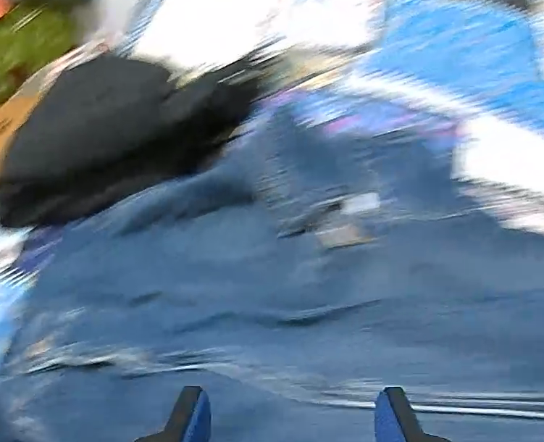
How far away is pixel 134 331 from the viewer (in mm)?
270

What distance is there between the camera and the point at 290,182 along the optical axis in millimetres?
297

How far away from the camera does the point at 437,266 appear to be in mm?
252

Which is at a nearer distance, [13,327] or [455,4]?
[13,327]

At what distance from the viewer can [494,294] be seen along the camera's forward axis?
0.224 m

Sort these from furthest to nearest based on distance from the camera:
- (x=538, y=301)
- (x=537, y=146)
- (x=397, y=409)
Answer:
(x=537, y=146) > (x=538, y=301) > (x=397, y=409)

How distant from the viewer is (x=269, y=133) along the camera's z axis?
31.9cm

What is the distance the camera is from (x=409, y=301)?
0.241 metres

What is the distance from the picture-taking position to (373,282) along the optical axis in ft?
0.850

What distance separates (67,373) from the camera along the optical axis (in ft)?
0.855

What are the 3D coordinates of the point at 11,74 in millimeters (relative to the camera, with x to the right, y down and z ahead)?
(-790, -477, 1157)

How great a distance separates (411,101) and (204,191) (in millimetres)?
201

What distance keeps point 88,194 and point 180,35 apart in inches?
12.69

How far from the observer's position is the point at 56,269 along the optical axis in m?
0.348

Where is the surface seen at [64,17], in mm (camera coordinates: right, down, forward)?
(-834, -859, 1550)

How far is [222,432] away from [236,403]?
0.72 inches

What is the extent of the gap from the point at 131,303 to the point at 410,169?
0.705 feet

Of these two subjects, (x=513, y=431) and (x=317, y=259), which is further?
(x=317, y=259)

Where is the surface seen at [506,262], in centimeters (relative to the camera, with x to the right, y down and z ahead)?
(13.8, 2.1, 23.7)

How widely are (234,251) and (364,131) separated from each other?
0.141 m

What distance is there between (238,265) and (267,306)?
0.041m

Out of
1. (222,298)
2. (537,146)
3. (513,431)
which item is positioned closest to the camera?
(513,431)

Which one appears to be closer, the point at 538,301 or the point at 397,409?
the point at 397,409
